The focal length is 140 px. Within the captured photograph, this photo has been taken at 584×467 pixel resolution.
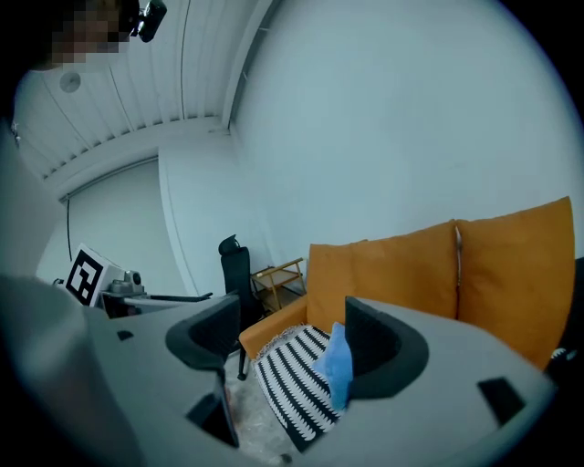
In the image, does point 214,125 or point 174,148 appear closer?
point 174,148

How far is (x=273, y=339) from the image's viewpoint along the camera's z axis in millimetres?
676

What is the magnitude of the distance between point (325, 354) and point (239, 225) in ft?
4.671

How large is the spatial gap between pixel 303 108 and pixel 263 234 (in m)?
1.286

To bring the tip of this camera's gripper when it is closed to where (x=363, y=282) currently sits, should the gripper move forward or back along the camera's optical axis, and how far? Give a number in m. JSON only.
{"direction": "forward", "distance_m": 0.367}

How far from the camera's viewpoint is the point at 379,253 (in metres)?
0.432

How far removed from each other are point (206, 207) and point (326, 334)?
62.70 inches

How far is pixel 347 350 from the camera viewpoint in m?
0.350

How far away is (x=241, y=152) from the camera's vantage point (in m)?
1.534

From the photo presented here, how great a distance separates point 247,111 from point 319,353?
6.784ft

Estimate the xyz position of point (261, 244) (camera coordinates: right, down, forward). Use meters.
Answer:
(-0.342, 0.147, 1.596)

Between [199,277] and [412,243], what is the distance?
1676 millimetres

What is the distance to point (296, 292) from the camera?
121.6cm

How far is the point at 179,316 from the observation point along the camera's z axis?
1.84 inches

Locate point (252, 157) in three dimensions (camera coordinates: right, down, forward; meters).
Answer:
(-0.409, -0.802, 1.348)

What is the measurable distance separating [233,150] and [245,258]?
143.8 cm

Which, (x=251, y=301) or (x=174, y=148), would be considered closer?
(x=251, y=301)

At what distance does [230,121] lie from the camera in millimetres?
1532

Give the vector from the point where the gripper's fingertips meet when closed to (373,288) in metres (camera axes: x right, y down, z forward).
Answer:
(0.303, 0.148, 0.325)

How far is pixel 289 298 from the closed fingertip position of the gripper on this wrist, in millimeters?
1149

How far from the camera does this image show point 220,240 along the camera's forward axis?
1417 millimetres

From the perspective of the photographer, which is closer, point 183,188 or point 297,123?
point 297,123

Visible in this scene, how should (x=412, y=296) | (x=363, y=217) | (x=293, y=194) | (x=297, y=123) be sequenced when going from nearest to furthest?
(x=412, y=296) < (x=363, y=217) < (x=297, y=123) < (x=293, y=194)

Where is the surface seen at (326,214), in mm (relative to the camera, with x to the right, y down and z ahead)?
(201, -99, 767)

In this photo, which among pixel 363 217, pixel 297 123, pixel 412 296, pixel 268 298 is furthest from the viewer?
pixel 268 298

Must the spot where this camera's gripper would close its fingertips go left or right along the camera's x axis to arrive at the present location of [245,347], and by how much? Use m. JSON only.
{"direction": "left", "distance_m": 0.246}

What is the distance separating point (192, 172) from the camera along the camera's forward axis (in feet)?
4.472
